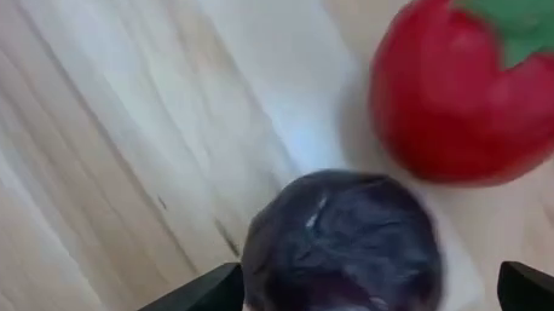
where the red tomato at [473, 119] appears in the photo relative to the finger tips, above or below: Above.
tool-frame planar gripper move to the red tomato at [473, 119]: 28 mm right, then 42 mm up.
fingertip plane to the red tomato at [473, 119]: 15 mm.
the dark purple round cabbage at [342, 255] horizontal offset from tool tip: 8 mm left.
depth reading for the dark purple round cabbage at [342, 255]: 107 mm.
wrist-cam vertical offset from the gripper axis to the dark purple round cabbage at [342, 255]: 7 mm up.
